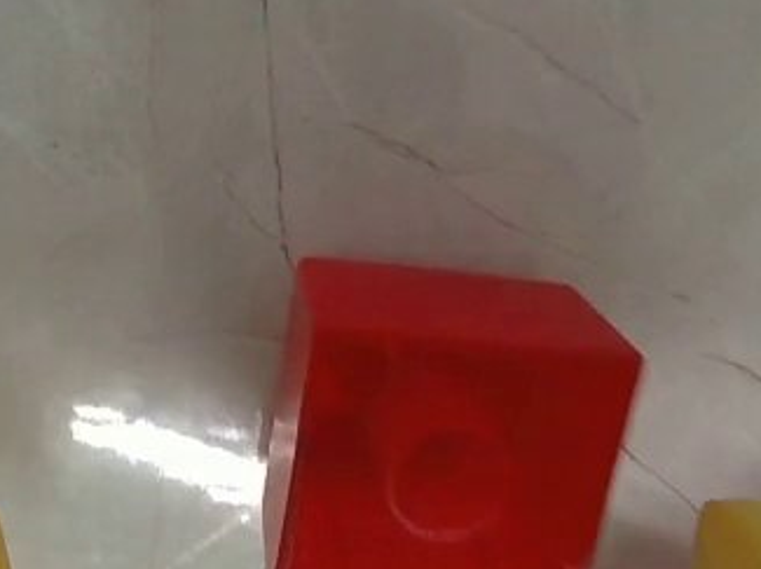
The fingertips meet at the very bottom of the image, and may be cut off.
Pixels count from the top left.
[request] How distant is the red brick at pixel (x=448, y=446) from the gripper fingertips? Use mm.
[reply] 17 mm.
